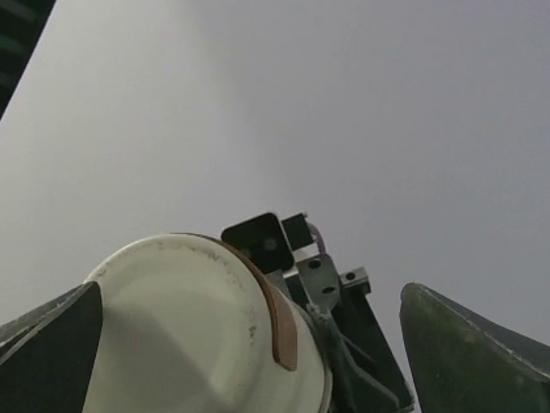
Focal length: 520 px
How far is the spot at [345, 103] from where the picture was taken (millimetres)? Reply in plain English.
674 millimeters, roughly.
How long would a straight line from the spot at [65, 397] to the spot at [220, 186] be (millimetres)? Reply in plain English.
Best guess: 598 millimeters.
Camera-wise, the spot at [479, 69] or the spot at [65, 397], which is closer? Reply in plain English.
The spot at [65, 397], it seems.
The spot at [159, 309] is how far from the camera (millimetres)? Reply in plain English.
143 millimeters, roughly.
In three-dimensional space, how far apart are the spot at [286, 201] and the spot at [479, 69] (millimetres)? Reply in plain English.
Around 286 millimeters, point to point.
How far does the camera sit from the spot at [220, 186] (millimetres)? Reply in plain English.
709 millimeters or so.
